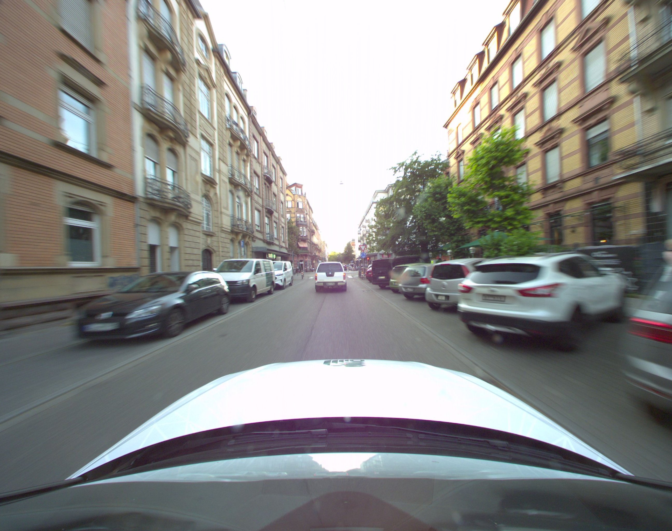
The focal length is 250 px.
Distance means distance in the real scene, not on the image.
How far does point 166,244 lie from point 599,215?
66.4ft

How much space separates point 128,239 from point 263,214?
17.3m

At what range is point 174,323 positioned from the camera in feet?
18.2

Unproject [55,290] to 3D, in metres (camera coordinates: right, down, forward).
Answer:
(-7.68, 0.71, 6.77)

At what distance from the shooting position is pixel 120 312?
4902 mm

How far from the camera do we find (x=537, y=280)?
4078 millimetres

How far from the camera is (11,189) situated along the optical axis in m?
5.90

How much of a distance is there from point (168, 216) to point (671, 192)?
2006 centimetres

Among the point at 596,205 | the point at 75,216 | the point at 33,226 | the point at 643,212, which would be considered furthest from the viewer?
the point at 596,205

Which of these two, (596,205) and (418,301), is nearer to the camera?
(418,301)

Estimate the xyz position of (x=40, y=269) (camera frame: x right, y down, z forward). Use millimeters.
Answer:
(-7530, 132, 6316)

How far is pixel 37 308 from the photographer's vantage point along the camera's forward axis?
6335mm

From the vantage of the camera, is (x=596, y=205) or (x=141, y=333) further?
(x=596, y=205)

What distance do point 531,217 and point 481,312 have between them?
1190 cm

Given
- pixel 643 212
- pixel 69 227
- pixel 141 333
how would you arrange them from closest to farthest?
pixel 141 333 < pixel 69 227 < pixel 643 212

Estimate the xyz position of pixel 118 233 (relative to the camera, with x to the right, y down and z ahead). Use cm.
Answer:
(-776, -104, 878)

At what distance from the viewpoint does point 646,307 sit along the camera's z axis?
2.24m

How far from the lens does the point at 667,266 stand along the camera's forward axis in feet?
7.10

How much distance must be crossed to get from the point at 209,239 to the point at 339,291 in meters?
8.46

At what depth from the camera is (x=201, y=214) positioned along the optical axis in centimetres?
1398

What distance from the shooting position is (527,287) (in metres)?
4.10

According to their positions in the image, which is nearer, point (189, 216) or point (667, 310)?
point (667, 310)

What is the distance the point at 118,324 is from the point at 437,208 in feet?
80.4
